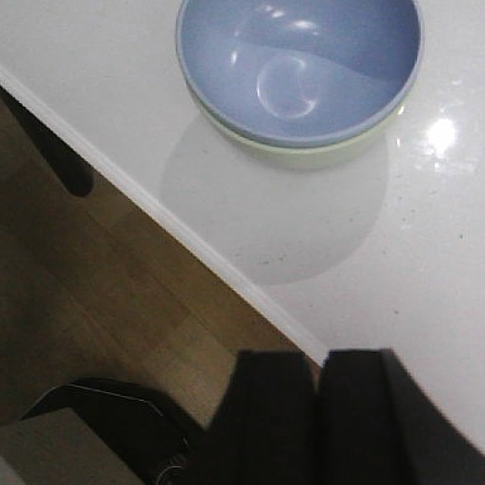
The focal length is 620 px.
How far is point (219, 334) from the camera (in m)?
1.133
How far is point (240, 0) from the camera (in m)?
0.374
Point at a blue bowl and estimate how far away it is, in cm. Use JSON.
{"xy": [299, 34], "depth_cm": 39.7}
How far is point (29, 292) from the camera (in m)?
1.183
